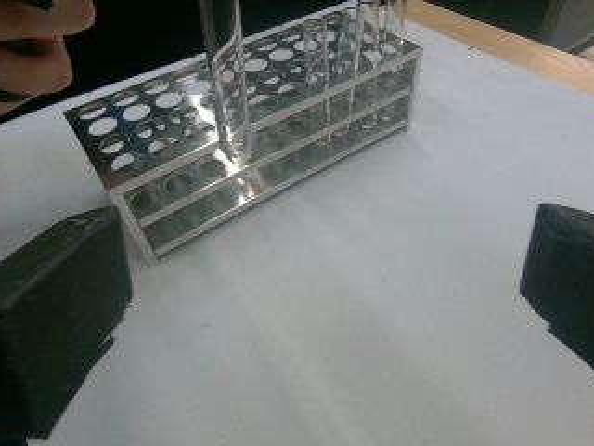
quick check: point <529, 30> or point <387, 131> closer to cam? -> point <387, 131>
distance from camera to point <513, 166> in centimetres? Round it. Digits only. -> 31
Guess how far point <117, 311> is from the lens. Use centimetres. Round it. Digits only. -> 8
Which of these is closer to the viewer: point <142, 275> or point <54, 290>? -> point <54, 290>
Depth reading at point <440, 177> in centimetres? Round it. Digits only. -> 31
